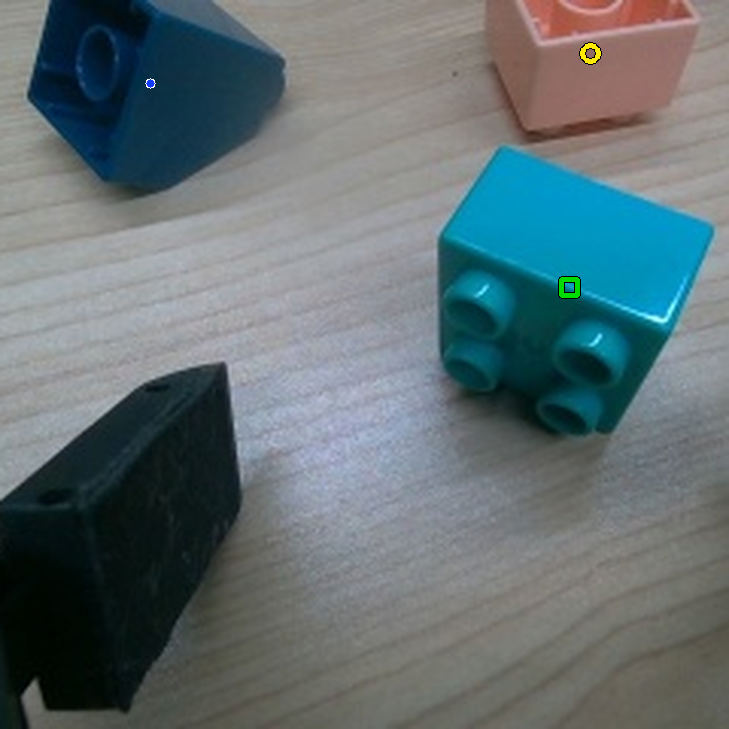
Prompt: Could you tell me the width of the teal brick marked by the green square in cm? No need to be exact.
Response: about 3 centimeters

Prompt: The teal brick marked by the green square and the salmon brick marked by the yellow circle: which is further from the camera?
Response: the salmon brick

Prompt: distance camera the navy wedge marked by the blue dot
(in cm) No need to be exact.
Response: about 11 centimeters

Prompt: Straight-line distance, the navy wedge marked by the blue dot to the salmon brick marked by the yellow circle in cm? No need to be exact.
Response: about 8 centimeters

